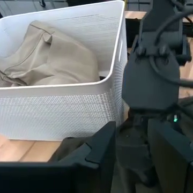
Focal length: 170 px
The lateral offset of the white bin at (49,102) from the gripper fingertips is 0.12 metres to the left.
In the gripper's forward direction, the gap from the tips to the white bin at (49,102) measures 0.18 metres.
